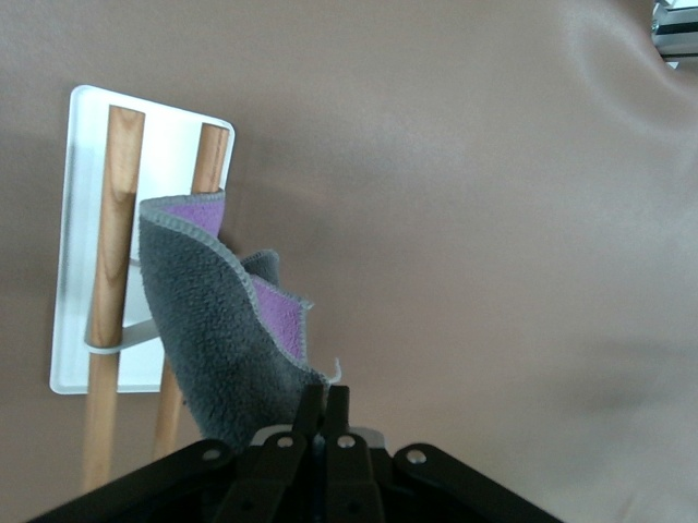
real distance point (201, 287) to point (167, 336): 2.3 cm
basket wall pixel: Not visible
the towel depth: 15.3 cm
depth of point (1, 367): 32.1 cm
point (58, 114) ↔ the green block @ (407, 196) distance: Not found
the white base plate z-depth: 30.5 cm
